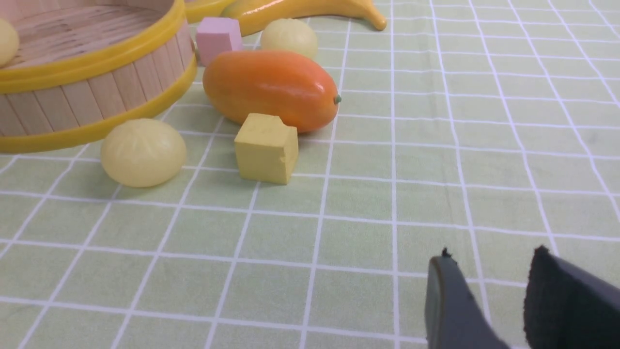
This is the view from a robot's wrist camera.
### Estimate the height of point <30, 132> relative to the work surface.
1.9 centimetres

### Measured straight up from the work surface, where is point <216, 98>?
2.7 centimetres

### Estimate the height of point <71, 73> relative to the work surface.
5.9 centimetres

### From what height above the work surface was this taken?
21.5 centimetres

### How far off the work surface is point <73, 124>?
1.8 centimetres

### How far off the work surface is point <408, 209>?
0.0 centimetres

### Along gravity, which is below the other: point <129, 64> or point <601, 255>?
Point <601, 255>

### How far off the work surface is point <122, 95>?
3.0 centimetres

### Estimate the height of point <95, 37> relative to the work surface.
2.9 centimetres

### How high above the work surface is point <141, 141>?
3.6 centimetres

